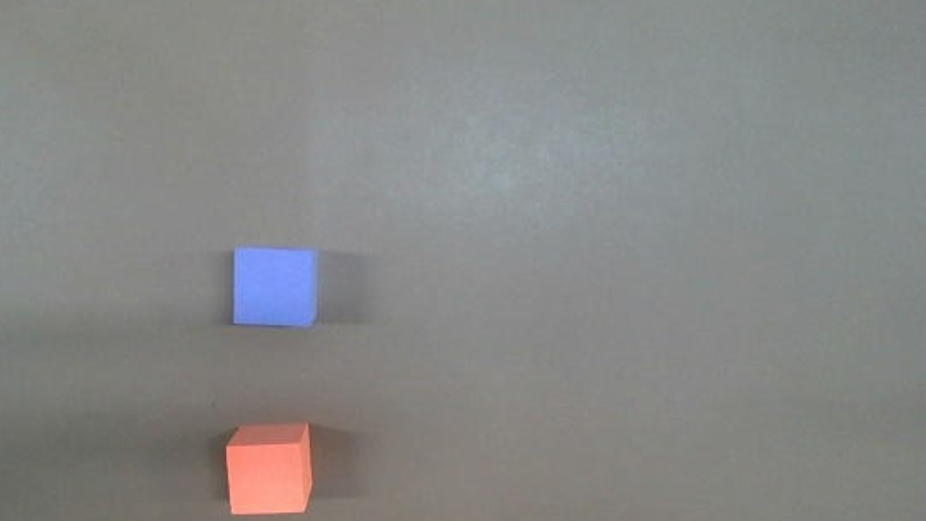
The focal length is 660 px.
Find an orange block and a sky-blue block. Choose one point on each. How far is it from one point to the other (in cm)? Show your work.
Orange block: at (268, 453), depth ≈ 53.8 cm
Sky-blue block: at (274, 278), depth ≈ 51.2 cm
Gap in the image plane ≈ 14.1 cm
Depth gap = 53.8 - 51.2 = 2.6 cm
Distance = sqrt(gap in the image plane^2 + depth gap^2) = sqrt(14.1^2 + 2.6^2) = 14.3 cm
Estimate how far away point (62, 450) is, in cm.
60.0
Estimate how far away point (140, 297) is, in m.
0.575
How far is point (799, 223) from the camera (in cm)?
56.3
